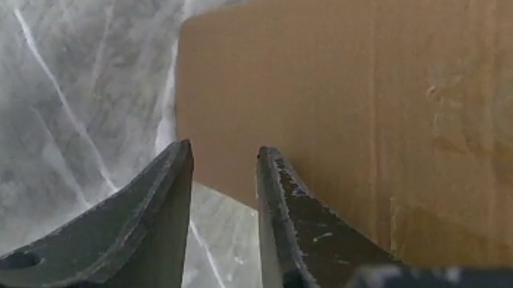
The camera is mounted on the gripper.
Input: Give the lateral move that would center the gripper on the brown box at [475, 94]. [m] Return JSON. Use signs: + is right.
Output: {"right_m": 0.044}
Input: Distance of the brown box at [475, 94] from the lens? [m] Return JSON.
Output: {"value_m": 0.095}
